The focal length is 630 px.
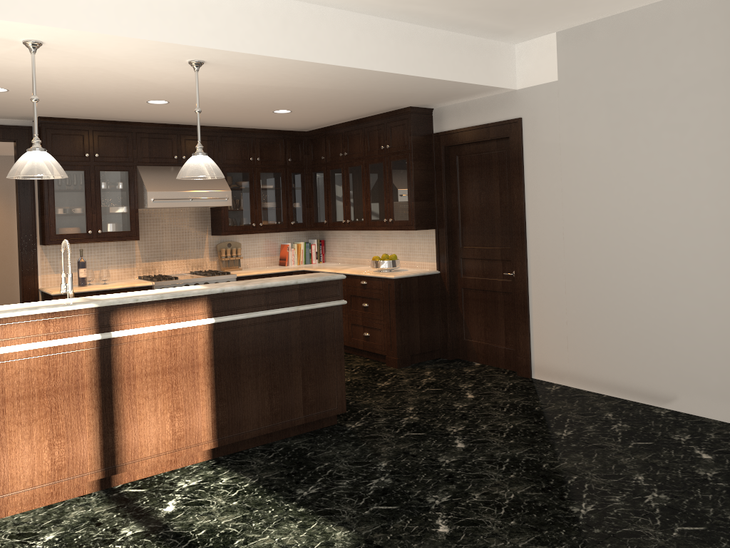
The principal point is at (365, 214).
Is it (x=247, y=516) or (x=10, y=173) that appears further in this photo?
(x=10, y=173)

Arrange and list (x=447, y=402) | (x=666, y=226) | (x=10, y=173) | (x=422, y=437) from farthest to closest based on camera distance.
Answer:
(x=447, y=402) > (x=666, y=226) > (x=422, y=437) > (x=10, y=173)

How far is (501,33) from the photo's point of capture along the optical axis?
17.3 ft

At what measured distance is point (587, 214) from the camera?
5.14m

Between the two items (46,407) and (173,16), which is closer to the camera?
(46,407)

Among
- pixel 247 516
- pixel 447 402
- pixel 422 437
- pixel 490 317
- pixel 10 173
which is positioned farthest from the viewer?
pixel 490 317

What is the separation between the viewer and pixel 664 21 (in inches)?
180

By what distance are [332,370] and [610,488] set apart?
6.39 feet

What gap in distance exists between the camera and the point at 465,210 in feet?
20.8

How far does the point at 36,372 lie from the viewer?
3364 mm

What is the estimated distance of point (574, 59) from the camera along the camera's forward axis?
5.18 m

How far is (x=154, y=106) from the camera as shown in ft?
19.1

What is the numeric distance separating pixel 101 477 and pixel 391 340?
3.23 metres

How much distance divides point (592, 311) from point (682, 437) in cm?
124

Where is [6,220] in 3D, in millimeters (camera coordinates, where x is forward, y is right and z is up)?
(9288, -5287, -94)

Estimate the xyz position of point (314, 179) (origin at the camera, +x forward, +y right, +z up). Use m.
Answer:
(7.86, -0.64, 0.44)

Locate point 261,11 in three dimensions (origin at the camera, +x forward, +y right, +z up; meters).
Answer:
(4.13, -0.68, 1.33)

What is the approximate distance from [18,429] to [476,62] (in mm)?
4216

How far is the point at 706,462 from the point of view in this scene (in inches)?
145

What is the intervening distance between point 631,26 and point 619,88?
459 mm

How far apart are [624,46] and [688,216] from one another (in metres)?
1.38

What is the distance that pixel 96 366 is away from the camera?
3.55 metres

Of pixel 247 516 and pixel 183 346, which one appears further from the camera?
pixel 183 346
